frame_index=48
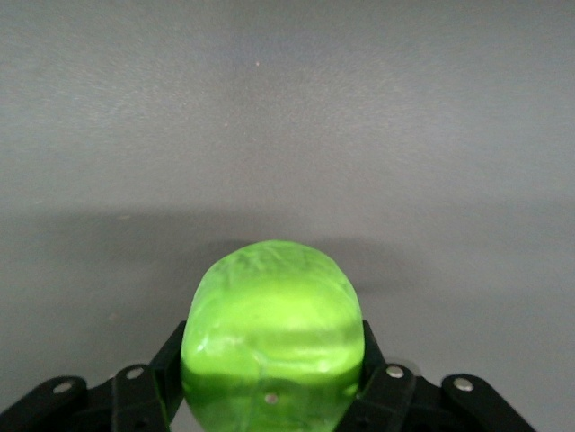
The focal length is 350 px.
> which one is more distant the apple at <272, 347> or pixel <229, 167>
pixel <229, 167>
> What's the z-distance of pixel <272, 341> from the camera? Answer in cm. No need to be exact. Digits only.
11
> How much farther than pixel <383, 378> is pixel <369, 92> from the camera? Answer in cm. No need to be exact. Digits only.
9
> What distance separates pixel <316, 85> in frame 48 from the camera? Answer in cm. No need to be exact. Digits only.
19
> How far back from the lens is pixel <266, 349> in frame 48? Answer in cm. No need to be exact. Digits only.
11
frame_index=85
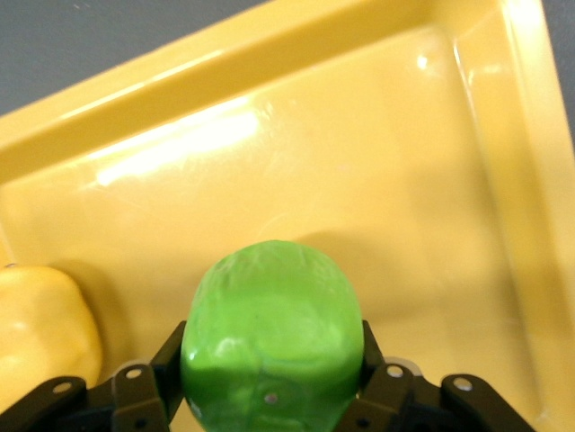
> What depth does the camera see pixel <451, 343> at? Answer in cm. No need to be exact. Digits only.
18
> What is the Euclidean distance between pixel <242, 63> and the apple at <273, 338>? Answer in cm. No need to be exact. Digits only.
12
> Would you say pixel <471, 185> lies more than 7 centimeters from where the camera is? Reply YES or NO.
YES.
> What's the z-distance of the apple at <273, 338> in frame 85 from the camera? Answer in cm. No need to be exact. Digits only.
11
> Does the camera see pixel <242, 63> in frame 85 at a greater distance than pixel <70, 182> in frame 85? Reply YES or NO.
NO.
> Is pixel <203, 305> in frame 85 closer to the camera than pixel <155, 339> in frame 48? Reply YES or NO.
YES.
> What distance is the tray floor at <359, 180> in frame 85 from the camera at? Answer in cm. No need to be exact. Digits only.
18
